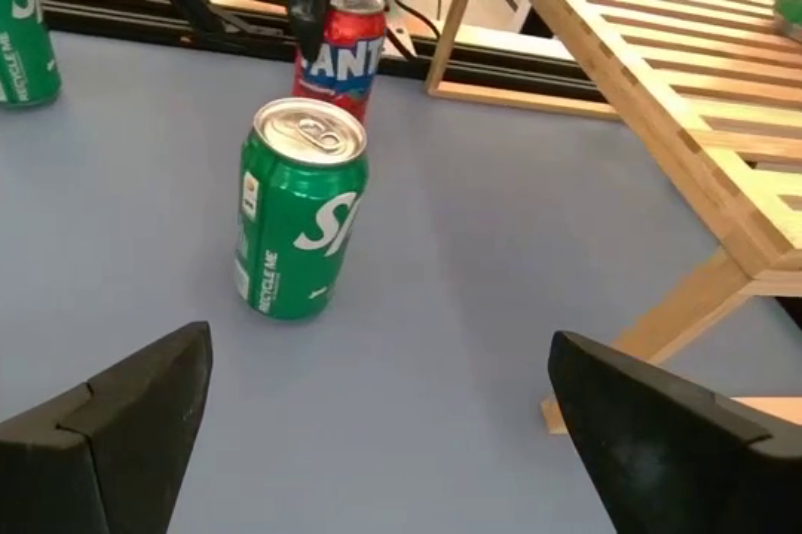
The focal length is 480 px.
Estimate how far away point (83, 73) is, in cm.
43.6
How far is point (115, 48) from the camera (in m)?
0.474
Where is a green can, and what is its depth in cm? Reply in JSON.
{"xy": [303, 163], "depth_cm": 21.9}
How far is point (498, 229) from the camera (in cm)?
40.5
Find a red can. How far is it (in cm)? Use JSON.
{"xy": [333, 80], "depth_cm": 37.7}
